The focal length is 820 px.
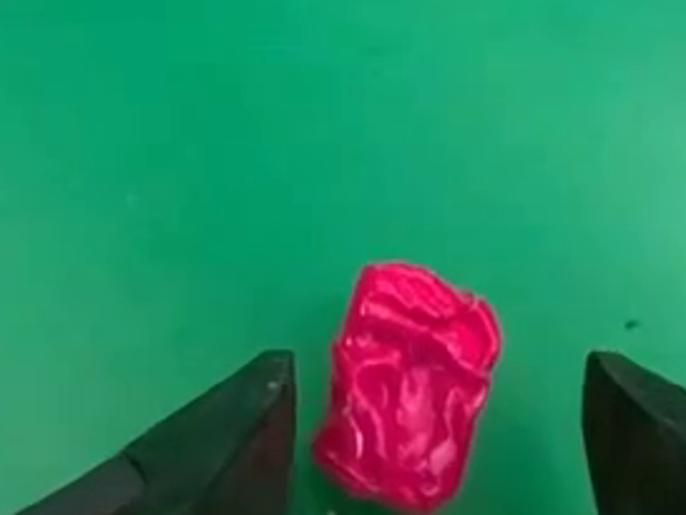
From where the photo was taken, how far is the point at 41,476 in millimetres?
117

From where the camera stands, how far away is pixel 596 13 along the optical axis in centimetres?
16.4

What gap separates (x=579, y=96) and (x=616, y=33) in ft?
0.064

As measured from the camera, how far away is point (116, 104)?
0.145 m

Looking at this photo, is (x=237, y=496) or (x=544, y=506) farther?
(x=544, y=506)

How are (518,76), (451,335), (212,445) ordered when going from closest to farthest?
(212,445) < (451,335) < (518,76)

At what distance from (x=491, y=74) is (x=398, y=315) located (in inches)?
2.64

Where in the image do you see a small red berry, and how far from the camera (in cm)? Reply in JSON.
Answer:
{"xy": [408, 385], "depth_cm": 10.5}

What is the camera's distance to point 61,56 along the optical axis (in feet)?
0.489

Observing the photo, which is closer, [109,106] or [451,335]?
[451,335]

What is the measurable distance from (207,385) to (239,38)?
2.67 inches

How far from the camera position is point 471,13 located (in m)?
0.162

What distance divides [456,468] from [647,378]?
27 millimetres

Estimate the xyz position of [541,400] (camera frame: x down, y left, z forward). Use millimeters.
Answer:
(22, -31, 127)

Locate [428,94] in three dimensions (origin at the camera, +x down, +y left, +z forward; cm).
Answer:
(-3.1, -1.6, 15.2)

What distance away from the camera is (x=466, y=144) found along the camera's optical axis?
147mm

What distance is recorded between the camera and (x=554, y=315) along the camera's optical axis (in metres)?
0.133

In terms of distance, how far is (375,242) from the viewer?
13.7 centimetres
